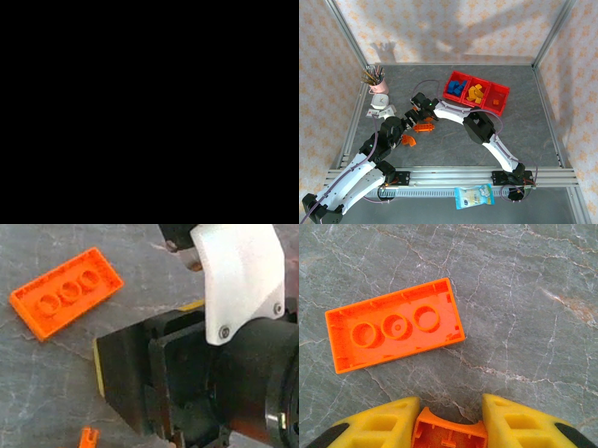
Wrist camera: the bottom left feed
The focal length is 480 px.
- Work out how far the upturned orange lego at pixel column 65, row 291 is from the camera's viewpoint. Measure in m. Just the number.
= 0.287
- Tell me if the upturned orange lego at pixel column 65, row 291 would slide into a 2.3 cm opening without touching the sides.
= No.
